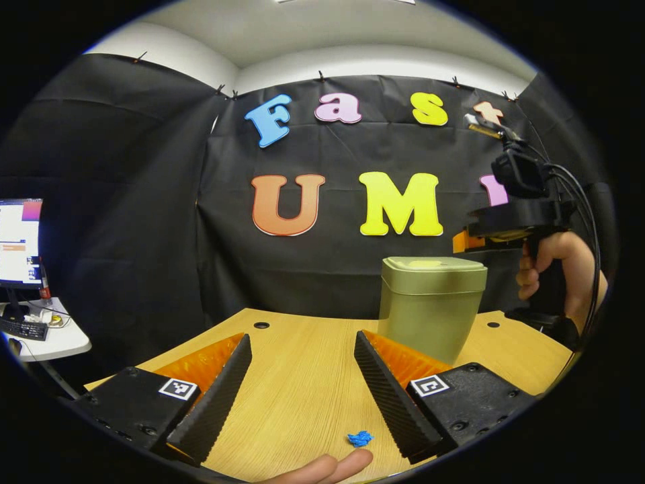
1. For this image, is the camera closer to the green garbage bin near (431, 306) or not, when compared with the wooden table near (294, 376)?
yes
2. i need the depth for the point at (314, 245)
80.8cm
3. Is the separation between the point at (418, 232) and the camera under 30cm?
no
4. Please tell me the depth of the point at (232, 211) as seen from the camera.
80.8cm
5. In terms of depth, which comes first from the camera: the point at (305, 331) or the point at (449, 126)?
the point at (305, 331)
